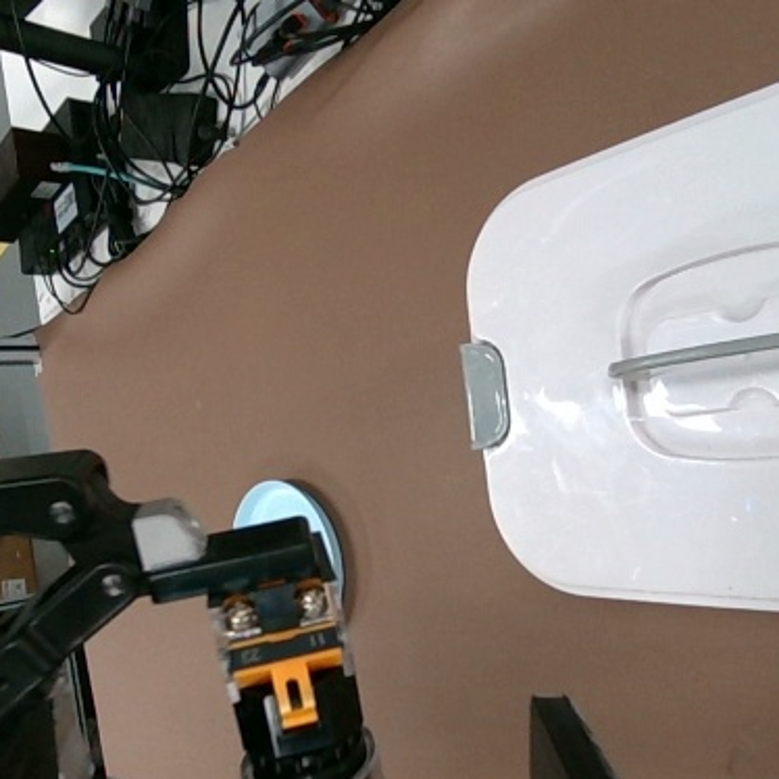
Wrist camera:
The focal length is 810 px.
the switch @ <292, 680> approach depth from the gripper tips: 31 millimetres
